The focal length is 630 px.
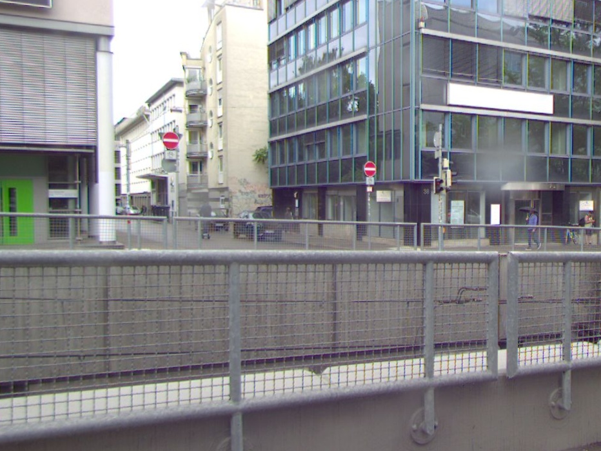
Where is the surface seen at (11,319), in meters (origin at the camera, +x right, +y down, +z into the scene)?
(-4.15, 1.30, 9.81)

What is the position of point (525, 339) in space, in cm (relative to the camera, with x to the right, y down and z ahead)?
(514, 250, 1396)

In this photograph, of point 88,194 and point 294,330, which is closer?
point 294,330

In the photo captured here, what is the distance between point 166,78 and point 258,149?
25365 millimetres

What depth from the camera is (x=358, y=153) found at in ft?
85.3

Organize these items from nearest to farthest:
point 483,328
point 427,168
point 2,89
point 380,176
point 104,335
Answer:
1. point 104,335
2. point 483,328
3. point 2,89
4. point 427,168
5. point 380,176

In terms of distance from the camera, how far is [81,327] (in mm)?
10202

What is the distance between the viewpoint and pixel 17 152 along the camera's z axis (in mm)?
22395

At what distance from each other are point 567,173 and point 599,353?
59.6ft

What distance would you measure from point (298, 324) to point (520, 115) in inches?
860

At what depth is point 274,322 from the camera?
1144cm

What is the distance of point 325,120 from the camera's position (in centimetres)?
3426

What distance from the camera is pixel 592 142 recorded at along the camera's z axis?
115 ft

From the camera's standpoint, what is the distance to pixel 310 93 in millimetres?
36070

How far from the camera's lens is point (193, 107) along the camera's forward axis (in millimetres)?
59594

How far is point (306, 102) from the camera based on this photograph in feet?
122

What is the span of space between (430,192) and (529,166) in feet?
19.0

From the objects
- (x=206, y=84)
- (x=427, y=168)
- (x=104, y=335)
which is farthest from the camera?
(x=206, y=84)

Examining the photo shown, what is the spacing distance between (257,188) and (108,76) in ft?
110

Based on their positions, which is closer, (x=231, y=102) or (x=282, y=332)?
(x=282, y=332)

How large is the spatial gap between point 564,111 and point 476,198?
6.56 m

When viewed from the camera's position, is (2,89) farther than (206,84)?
No

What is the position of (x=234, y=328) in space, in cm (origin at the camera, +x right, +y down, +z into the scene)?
(-111, 170, 1114)
